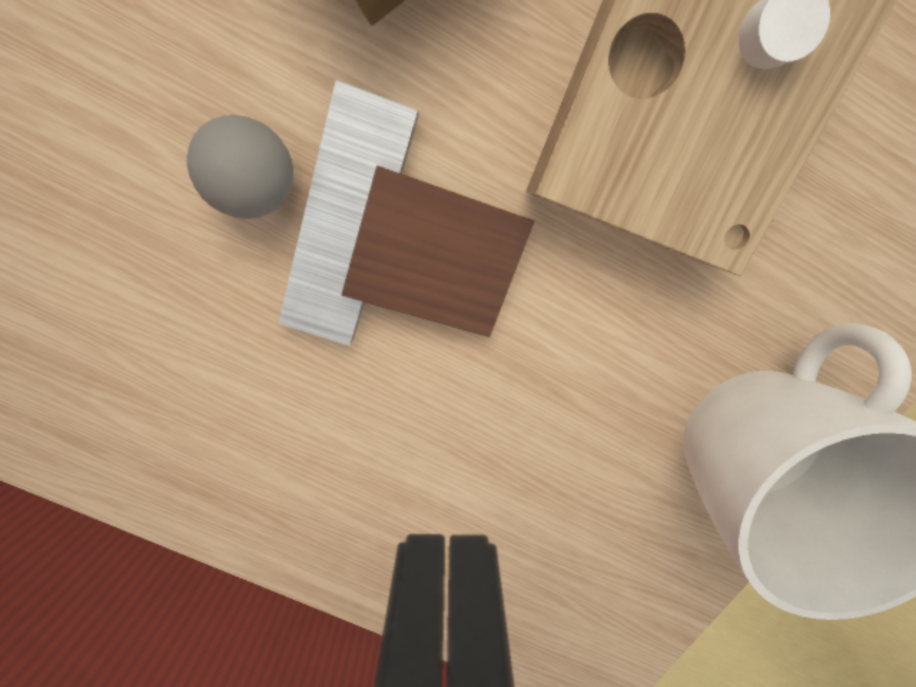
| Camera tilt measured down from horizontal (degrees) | 71 |
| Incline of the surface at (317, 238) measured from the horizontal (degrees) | 0 |
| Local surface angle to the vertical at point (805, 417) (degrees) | 4 |
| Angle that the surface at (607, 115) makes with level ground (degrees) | 0 |
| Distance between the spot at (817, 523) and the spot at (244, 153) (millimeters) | 329 |
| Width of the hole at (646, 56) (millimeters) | 29 |
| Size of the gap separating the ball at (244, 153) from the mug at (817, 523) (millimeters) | 230 |
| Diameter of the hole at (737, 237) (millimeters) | 11 |
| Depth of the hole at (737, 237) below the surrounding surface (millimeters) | 5 |
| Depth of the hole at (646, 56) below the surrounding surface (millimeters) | 19 |
